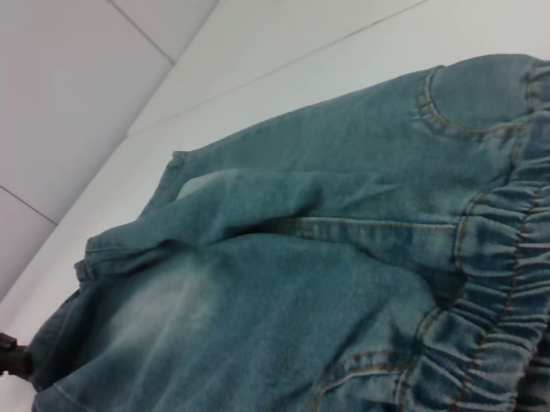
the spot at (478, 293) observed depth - 0.23 meters
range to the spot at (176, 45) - 1.07 meters
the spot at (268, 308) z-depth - 0.33 meters
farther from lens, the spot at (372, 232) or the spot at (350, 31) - the spot at (350, 31)
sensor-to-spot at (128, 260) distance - 0.52 meters
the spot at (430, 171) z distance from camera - 0.30 meters
